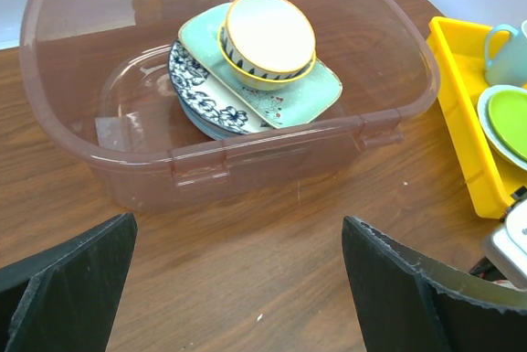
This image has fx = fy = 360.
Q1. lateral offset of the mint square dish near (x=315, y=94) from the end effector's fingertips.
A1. Something like 87 mm to the right.

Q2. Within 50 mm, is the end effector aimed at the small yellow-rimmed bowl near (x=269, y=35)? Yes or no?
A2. no

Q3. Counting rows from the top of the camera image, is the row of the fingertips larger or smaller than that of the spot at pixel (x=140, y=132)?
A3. The row number is larger for the fingertips.

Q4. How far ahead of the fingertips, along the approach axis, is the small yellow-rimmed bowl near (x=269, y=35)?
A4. Around 306 mm to go.

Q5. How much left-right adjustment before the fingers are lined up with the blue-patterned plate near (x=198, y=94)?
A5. 64 mm to the left, more or less.

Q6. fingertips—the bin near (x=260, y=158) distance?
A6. My estimate: 179 mm.

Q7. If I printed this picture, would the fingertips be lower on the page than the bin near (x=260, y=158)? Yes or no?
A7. Yes.

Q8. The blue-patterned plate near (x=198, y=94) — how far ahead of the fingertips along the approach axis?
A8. About 288 mm along the axis.

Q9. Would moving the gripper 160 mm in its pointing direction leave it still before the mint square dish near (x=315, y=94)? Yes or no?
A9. yes

